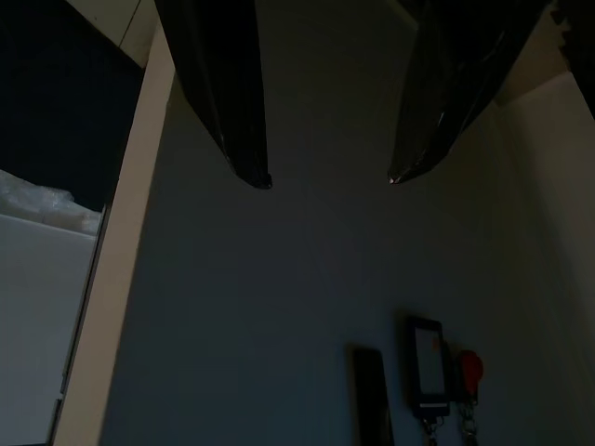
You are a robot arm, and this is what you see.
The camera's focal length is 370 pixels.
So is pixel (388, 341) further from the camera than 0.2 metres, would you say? yes
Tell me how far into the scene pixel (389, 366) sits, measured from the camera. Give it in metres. 0.378 metres
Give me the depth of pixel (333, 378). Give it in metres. 0.323 metres
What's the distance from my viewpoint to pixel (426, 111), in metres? 0.085 metres
